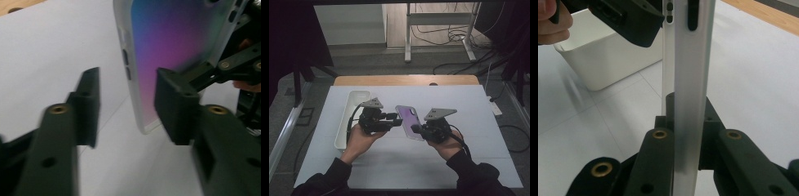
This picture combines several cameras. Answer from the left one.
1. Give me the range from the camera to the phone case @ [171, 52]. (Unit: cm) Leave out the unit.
13.1
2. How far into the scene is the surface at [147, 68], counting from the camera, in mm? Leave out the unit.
126
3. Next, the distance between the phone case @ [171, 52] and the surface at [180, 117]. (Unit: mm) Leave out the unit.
61
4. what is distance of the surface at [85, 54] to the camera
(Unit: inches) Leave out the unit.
13.7
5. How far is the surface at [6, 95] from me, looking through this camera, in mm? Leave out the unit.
245
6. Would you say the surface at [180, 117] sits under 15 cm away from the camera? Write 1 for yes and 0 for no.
1
